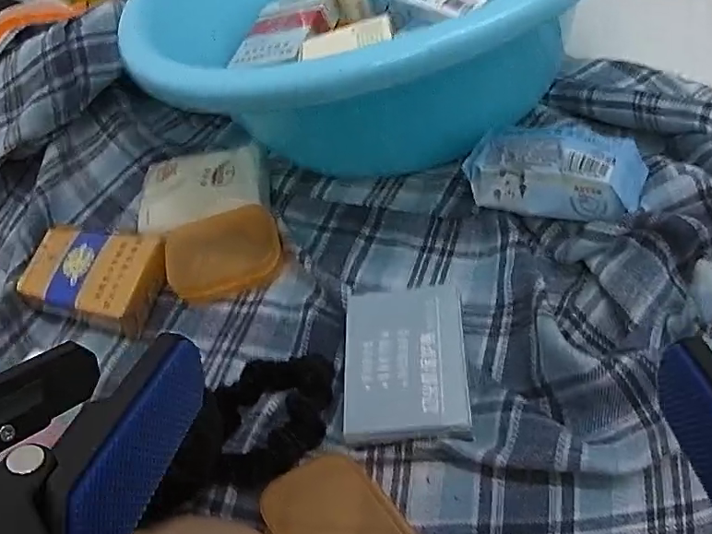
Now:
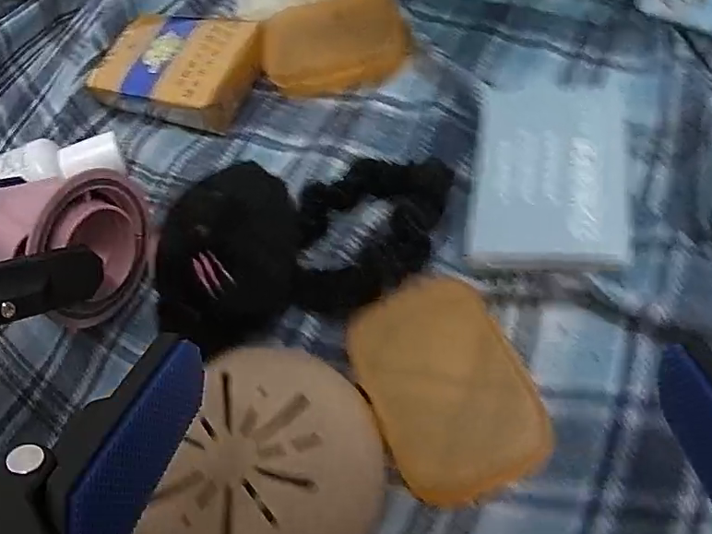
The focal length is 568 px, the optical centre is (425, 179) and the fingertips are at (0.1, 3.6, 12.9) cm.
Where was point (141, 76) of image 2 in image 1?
[63, 286]
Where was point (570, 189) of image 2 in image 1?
[419, 374]
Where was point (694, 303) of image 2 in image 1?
[529, 451]
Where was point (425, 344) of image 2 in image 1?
[321, 503]
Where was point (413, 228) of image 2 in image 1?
[304, 412]
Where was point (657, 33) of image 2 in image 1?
[494, 220]
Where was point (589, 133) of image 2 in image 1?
[432, 327]
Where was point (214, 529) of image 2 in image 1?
out of view
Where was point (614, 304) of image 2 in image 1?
[467, 458]
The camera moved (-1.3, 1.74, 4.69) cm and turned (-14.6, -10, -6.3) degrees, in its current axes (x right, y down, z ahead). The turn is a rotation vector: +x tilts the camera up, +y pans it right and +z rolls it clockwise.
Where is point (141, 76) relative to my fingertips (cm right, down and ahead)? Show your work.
Match in image 1: (63, 286)
Lens distortion: too large to triangulate
Depth ≈ 23.8 cm
Right of the camera ≈ -13.2 cm
Down from the camera ≈ -4.8 cm
Offset = (right, down, depth) − fingertips = (-13.2, -4.8, 23.8) − (0.1, 3.6, 12.9) = (-13.3, -8.4, 10.9) cm
Would the fingertips close on that exact spot? no
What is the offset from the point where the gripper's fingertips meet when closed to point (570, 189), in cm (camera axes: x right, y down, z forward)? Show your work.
Match in image 1: (419, 374)
Lens distortion: small
Without the rotation = (419, 374) rotated by (14.6, 10, 6.3) degrees = (504, 227)
Shift in x = 504 − 570 = -66 px
Pixels from centre = 504 − 425 = 79 px
Depth = (focal length × move right − pixels from centre × move ahead) ÷ shift = (568 × (-1.3) − 79 × 4.69) ÷ (-66) = (-738.4 − 370.51) ÷ (-66) = -1108.91 ÷ (-66) = 16.8 cm
Right of the camera = (x − centre x) × depth ÷ focal length = (570 − 425) × 16.8 ÷ 568 = 4.3 cm
Down from the camera = (y − centre y) × depth ÷ focal length = (189 − 179) × 16.8 ÷ 568 = 0.3 cm
Offset = (right, down, depth) − fingertips = (4.3, 0.3, 16.8) − (0.1, 3.6, 12.9) = (4.2, -3.3, 3.9) cm
Would the fingertips close on that exact spot? no
